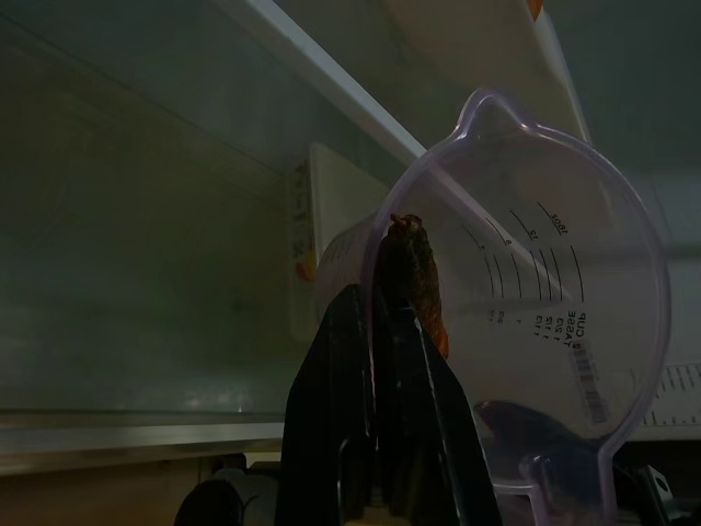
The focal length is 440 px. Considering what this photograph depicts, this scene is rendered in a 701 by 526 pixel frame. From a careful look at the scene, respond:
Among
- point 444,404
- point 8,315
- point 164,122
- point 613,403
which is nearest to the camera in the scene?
point 444,404

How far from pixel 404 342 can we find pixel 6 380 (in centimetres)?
29.2

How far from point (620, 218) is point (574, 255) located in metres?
0.019

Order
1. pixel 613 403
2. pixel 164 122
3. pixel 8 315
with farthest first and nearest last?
pixel 164 122
pixel 8 315
pixel 613 403

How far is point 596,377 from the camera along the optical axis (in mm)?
155

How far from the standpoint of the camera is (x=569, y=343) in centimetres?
16.0

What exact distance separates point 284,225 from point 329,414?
1.347 feet

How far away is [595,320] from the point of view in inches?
6.24

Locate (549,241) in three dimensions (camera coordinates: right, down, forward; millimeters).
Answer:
(73, -9, 161)

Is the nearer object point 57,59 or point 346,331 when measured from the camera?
point 346,331

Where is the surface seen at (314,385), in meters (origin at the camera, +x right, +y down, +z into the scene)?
(-0.006, 0.020, 0.071)

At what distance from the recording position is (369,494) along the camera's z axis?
6.9 centimetres

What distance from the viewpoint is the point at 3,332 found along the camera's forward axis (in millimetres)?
271

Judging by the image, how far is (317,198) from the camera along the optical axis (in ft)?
1.443

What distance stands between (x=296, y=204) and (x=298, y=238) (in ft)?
0.126

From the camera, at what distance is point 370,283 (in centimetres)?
9.9

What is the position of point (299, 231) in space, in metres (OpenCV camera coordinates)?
(-0.051, -0.033, 0.434)

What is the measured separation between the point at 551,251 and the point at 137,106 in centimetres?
36.3

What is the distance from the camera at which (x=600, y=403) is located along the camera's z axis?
0.150m

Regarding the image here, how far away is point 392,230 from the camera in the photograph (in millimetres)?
111

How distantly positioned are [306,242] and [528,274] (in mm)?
283

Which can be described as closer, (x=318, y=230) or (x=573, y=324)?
(x=573, y=324)

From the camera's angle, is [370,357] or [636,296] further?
[636,296]
